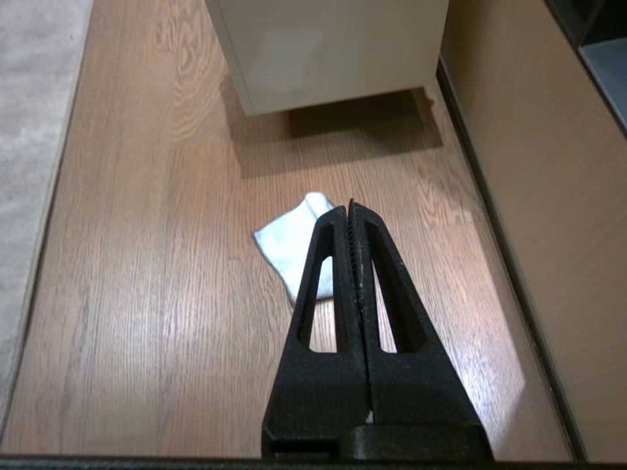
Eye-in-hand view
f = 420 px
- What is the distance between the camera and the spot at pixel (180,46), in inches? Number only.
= 43.6
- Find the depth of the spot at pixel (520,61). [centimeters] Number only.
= 58.5
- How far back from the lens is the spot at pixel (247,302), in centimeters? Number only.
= 75.9
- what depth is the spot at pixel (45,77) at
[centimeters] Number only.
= 109.6
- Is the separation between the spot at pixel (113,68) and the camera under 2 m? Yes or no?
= Yes.
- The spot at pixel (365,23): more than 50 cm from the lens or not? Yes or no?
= Yes.
